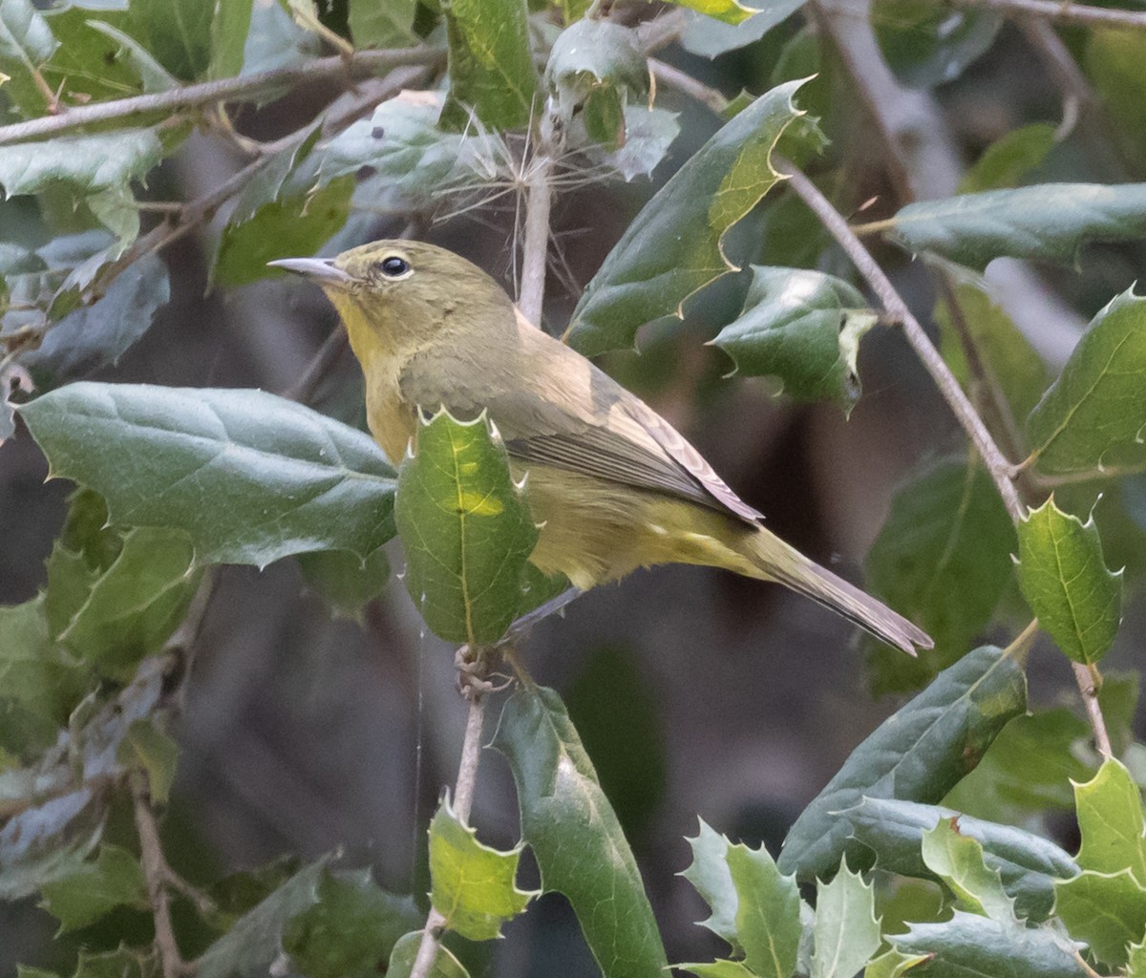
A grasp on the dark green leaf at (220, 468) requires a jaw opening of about 2 cm.
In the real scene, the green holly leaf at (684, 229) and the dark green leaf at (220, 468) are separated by 8 cm, point to point.
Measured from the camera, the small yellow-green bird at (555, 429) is 29 cm away.
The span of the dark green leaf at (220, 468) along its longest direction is 5 cm.
